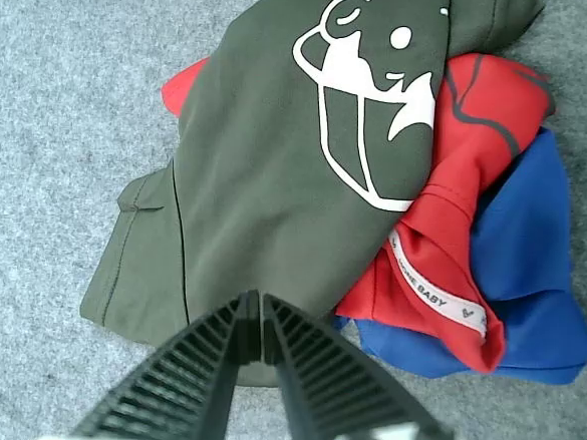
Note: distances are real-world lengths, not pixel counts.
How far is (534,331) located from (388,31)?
153 millimetres

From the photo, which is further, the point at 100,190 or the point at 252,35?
the point at 100,190

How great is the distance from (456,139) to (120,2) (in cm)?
26.0

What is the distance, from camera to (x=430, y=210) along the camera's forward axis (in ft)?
0.618

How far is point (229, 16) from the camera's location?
0.990 ft

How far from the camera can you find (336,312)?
0.786 feet

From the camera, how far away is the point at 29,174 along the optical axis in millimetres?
331

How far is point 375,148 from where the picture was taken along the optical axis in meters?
0.212

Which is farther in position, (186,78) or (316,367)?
(186,78)

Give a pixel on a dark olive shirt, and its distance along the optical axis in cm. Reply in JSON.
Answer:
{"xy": [286, 186], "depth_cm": 23.2}

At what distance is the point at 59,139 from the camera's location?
12.89 inches

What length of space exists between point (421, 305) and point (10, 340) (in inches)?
11.63

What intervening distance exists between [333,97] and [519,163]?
91 mm

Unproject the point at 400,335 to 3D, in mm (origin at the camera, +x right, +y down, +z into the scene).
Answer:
(53, 58, 226)

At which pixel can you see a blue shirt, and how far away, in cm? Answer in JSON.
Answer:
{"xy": [528, 276], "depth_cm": 19.6}

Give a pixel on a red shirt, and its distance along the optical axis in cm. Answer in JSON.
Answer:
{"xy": [468, 206], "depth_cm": 18.0}

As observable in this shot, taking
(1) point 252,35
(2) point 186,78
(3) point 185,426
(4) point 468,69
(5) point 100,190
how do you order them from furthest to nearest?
1. (5) point 100,190
2. (2) point 186,78
3. (1) point 252,35
4. (4) point 468,69
5. (3) point 185,426

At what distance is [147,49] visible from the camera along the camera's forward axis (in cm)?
31.5

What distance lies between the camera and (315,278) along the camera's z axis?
21.9 cm

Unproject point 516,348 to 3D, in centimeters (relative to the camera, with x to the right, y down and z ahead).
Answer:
(10.3, 5.9, 21.1)
